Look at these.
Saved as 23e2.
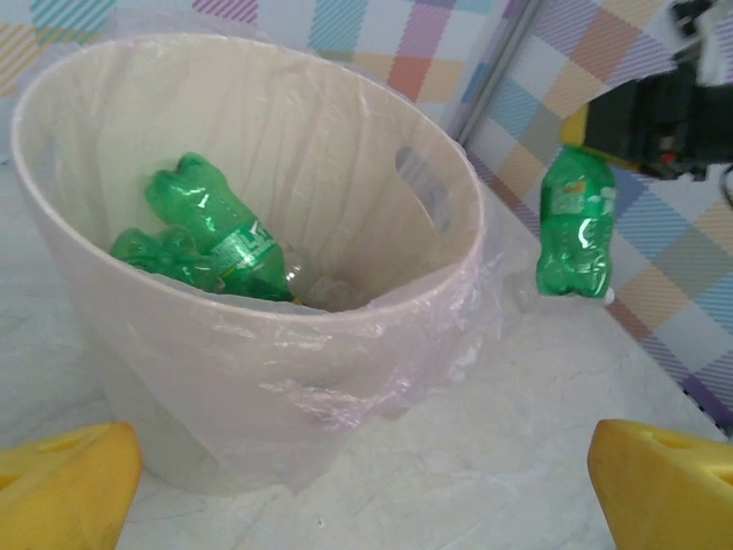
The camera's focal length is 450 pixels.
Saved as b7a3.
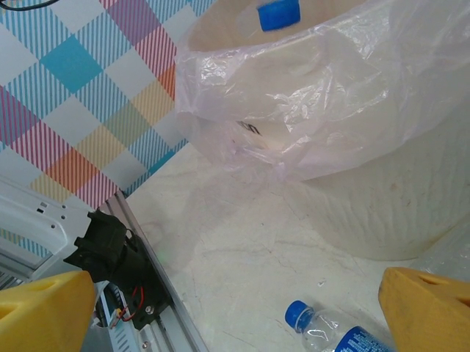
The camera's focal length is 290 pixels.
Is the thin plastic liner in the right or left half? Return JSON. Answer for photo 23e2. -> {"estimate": "left"}
